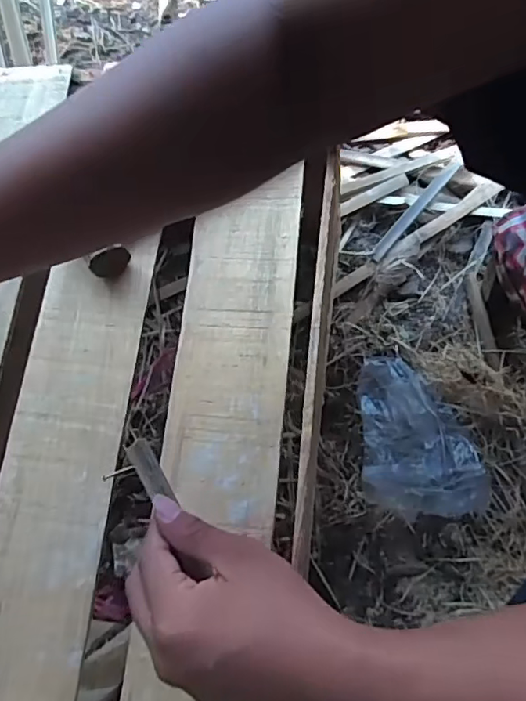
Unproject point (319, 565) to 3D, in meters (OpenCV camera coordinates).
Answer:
(0.072, 0.269, 0.699)

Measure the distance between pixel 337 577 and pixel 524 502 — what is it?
0.252 meters

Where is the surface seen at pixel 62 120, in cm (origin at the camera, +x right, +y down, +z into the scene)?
(-9.6, -11.0, 24.3)

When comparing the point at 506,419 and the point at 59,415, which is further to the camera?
the point at 506,419

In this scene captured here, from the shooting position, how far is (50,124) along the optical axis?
9.61 inches

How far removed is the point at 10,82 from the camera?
51.1 cm

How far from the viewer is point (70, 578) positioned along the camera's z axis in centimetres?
39.6

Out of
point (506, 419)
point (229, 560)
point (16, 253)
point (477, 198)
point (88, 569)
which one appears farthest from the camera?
point (477, 198)

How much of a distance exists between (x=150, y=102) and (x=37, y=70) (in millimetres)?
365

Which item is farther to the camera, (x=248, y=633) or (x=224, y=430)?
(x=224, y=430)

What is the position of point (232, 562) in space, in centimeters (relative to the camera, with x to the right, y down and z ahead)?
(-1.7, 12.0, 31.4)

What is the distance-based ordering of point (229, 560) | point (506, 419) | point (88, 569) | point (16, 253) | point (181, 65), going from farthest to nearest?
point (506, 419), point (88, 569), point (229, 560), point (16, 253), point (181, 65)

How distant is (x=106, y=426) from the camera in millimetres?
421

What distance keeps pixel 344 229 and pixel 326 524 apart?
430 millimetres

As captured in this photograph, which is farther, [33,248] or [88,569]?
[88,569]

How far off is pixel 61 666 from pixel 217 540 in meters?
0.162

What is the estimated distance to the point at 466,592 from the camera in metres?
0.669

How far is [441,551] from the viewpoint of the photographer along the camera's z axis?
685 millimetres

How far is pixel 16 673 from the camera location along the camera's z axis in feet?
1.267

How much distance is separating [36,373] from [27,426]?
0.137 ft

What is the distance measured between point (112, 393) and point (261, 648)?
220 mm

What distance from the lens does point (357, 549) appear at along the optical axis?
27.38 inches

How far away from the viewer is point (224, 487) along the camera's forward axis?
401 mm
